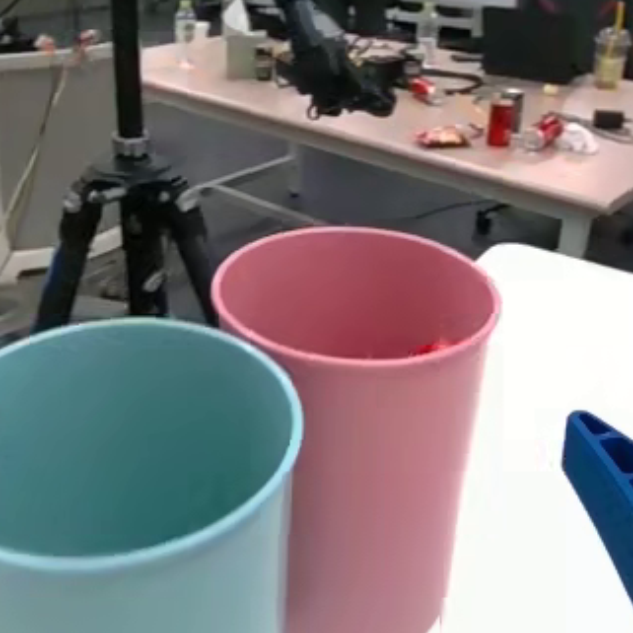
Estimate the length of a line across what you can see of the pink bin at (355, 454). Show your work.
Real span ≈ 26.2 cm
Edge pixels: (341, 227), (426, 632)
Apparent span = √((426 − 341)² + (632 − 227)²) = 414 px
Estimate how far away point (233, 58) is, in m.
2.343
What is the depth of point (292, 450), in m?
0.314
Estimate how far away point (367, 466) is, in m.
0.400
